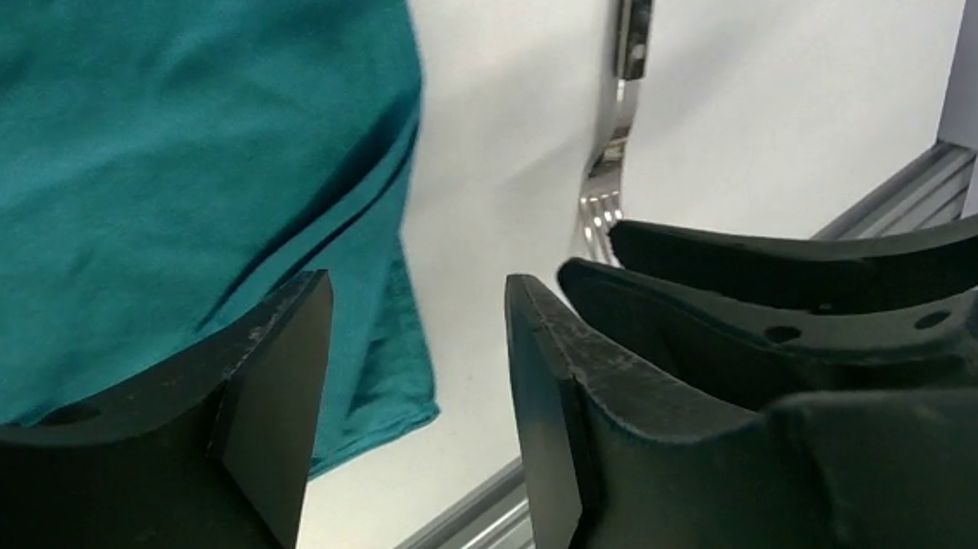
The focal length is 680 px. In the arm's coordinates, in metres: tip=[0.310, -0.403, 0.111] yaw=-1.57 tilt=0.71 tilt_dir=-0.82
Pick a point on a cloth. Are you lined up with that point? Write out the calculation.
Cloth: pixel (152, 66)
Going straight down, the gripper lands at: (273, 160)
Gap right in the picture ≈ -0.032 m
Gap up in the picture ≈ 0.035 m
Picture right, in the arm's axes = (cos(yaw), sin(yaw)) = (cos(-1.57), sin(-1.57)) = (0.001, -1.000)
Picture up, in the arm's axes = (-sin(yaw), cos(yaw)) = (1.000, 0.001)
Move = gap right × picture right + gap up × picture up = -0.032 × (0.001, -1.000) + 0.035 × (1.000, 0.001) = (0.035, 0.032) m
Goal = tip + move = (0.310, -0.403) + (0.035, 0.032) = (0.345, -0.371) m
Length of the move = √(0.035² + 0.032²) = 0.047 m
Lined up (within 0.02 m)? 0.047 ≥ 0.02, so no
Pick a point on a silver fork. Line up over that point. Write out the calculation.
Silver fork: pixel (602, 192)
Going straight down, the gripper lands at: (273, 160)
Gap right in the picture ≈ 0.155 m
Gap up in the picture ≈ -0.048 m
Picture right, in the arm's axes = (cos(yaw), sin(yaw)) = (cos(-1.57), sin(-1.57)) = (0.001, -1.000)
Picture up, in the arm's axes = (-sin(yaw), cos(yaw)) = (1.000, 0.001)
Move = gap right × picture right + gap up × picture up = 0.155 × (0.001, -1.000) + (-0.048) × (1.000, 0.001) = (-0.048, -0.155) m
Goal = tip + move = (0.310, -0.403) + (-0.048, -0.155) = (0.262, -0.558) m
Length of the move = √((-0.048)² + (-0.155)²) = 0.162 m
Lined up before the move (within 0.02 m)? 0.162 ≥ 0.02, so no
